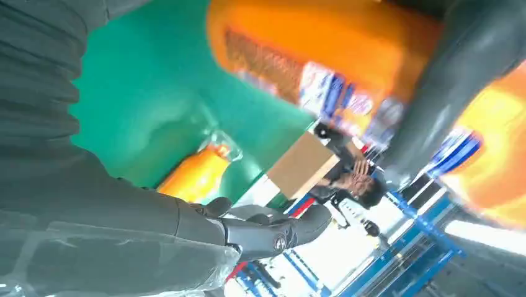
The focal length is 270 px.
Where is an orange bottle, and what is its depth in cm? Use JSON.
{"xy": [192, 182], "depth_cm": 41.2}
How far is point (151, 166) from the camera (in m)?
0.380
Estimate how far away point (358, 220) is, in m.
3.536
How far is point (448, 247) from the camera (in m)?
2.399
